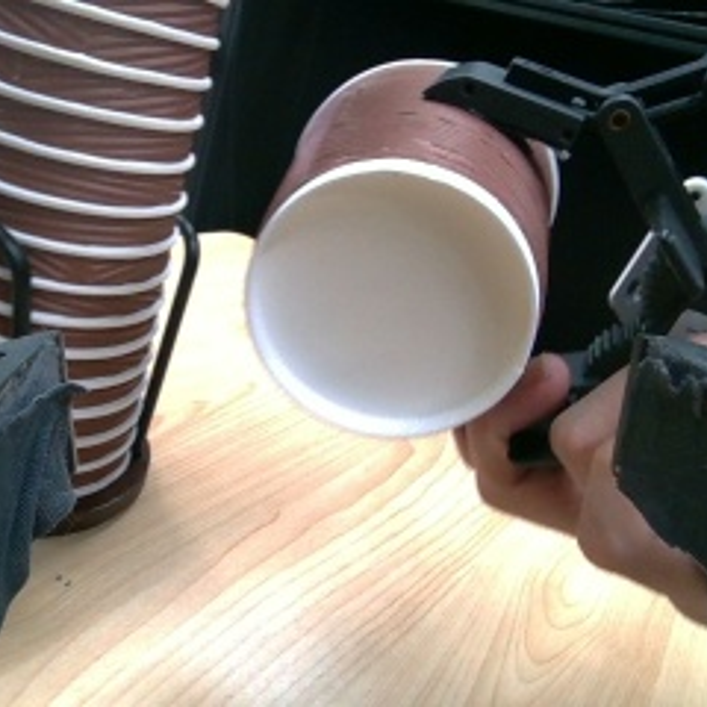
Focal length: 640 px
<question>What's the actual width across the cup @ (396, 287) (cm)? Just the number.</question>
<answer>5.6</answer>
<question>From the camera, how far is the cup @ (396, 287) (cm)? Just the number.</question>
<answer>13.2</answer>
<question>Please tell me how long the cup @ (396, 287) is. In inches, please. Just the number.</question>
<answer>3.2</answer>
